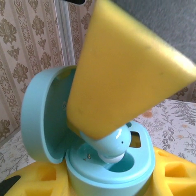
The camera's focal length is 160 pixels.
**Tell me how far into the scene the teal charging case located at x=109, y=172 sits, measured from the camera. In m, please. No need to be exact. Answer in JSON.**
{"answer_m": 0.06}

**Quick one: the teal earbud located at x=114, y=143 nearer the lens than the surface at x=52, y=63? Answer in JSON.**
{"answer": true}

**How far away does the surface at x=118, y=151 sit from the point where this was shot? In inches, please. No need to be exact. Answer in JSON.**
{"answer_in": 2}

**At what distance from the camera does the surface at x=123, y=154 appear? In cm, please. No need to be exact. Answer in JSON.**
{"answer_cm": 6}

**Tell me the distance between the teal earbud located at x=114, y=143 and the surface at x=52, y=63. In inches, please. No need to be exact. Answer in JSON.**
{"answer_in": 28}

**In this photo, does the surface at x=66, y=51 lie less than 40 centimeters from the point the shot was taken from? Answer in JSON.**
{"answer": false}

